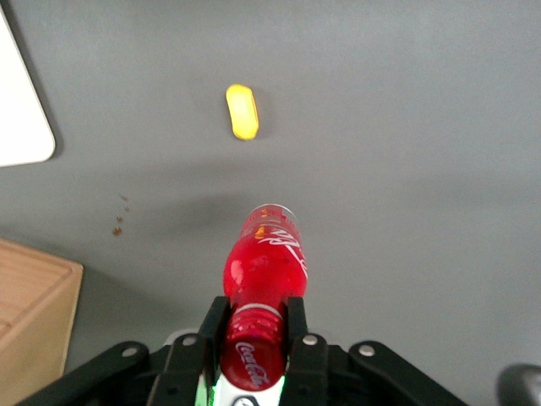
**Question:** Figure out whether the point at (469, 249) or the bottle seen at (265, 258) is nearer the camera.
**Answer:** The bottle seen at (265, 258) sits closer.

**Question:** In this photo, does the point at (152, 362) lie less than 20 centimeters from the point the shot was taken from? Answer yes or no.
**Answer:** Yes.

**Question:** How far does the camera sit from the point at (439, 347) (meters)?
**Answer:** That's 0.712 meters.

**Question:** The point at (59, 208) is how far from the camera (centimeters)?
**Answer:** About 59.2 centimeters.

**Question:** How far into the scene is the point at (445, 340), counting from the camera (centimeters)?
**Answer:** Around 70.4 centimeters.

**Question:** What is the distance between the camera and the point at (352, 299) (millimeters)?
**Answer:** Looks like 663 millimeters.

